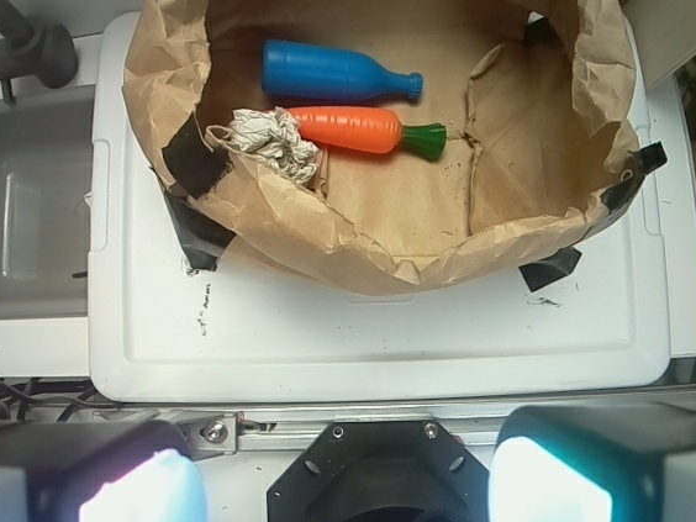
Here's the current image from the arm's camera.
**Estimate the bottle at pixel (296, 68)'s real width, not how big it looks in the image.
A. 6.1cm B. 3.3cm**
B. 3.3cm

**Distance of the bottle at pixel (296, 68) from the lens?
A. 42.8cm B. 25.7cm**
B. 25.7cm

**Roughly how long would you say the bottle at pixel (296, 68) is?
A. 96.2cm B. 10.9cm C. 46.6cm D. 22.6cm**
B. 10.9cm

